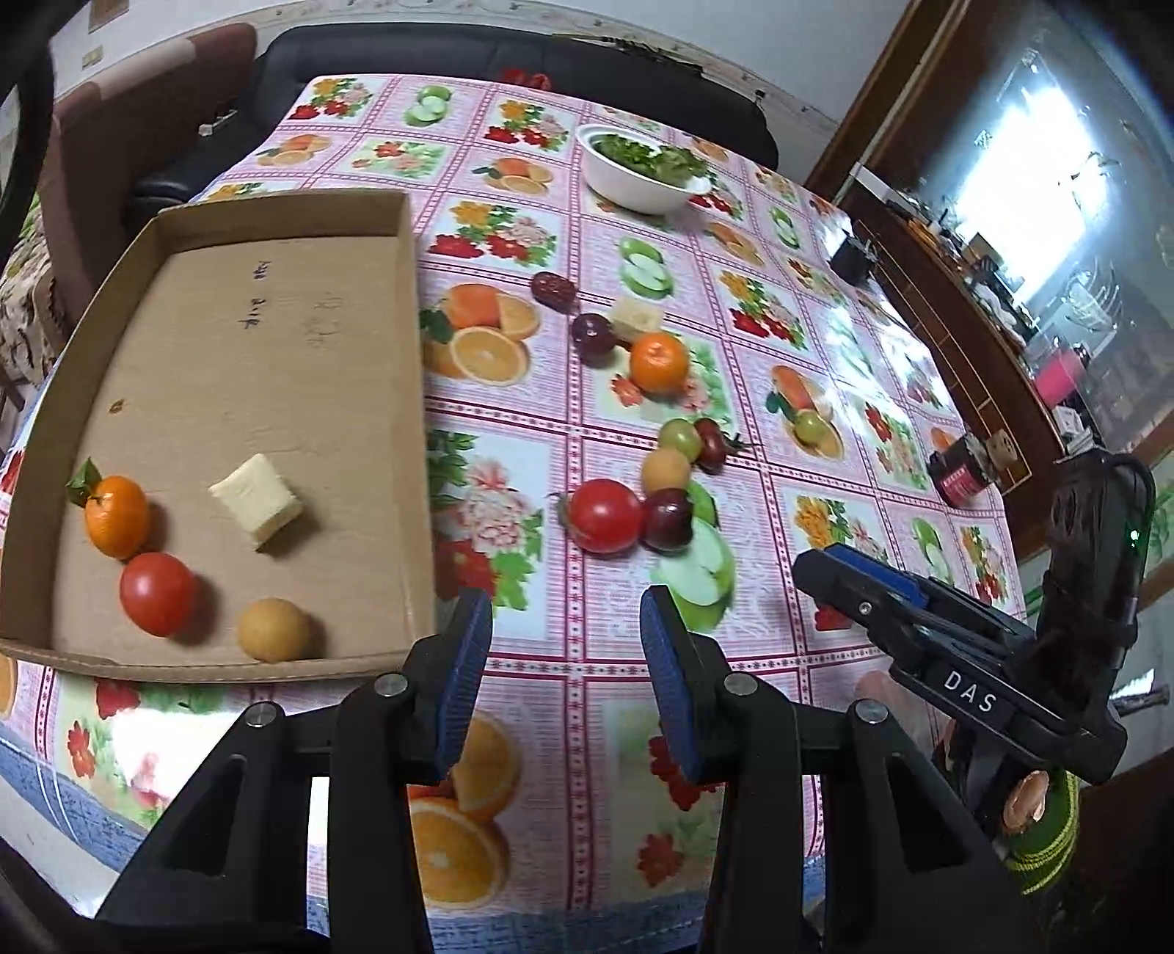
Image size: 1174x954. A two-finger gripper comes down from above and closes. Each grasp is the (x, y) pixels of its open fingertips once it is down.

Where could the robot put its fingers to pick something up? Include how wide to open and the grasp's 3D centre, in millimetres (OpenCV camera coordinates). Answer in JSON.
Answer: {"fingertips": [[233, 558], [302, 473]], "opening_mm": 48, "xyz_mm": [-121, 13, 156]}

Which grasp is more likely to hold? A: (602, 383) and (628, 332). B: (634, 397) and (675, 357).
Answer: B

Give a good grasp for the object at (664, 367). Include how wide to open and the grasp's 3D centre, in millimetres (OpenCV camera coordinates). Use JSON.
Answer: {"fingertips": [[602, 361], [700, 388]], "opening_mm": 66, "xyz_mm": [53, -64, 263]}

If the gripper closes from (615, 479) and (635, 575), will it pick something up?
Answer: Yes

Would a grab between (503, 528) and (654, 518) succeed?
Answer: No

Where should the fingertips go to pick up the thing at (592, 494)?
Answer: [[586, 465], [641, 577]]

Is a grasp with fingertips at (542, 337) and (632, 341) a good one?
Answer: No

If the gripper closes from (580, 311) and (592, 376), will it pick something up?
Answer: Yes

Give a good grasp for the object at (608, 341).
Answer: [[578, 307], [605, 382]]

